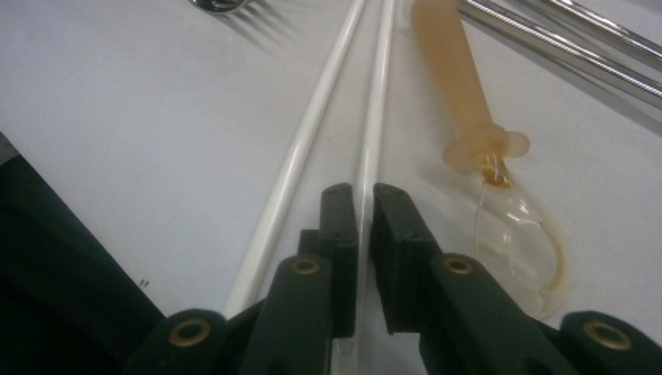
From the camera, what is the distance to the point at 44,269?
159mm

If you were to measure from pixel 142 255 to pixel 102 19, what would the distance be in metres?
0.124

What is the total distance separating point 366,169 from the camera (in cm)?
12.3

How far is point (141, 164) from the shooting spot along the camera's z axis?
12.9cm

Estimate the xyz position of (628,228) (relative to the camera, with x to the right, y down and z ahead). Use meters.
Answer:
(0.097, 0.013, 0.110)

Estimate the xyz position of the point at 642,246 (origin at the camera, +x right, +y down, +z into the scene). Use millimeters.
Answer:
(100, 19, 108)

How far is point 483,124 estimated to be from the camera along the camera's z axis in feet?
0.371

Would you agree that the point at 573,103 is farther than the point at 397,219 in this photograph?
Yes

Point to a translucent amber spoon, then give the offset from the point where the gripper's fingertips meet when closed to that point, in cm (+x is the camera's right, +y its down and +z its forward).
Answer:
(484,157), offset (4.0, -1.6, -0.5)

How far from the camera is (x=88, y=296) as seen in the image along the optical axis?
0.148 metres

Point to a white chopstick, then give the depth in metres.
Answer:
(373, 133), 0.129 metres

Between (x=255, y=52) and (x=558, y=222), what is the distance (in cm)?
13.5

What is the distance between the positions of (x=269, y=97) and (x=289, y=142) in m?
0.024

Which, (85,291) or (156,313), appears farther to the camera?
(85,291)

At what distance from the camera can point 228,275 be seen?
110 millimetres

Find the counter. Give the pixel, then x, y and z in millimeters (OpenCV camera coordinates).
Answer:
(125, 117), at (-84, -29, 138)

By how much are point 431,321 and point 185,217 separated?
0.295ft

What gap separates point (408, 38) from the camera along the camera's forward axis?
148mm

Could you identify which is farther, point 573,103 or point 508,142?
point 573,103

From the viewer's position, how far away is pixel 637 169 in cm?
11.8
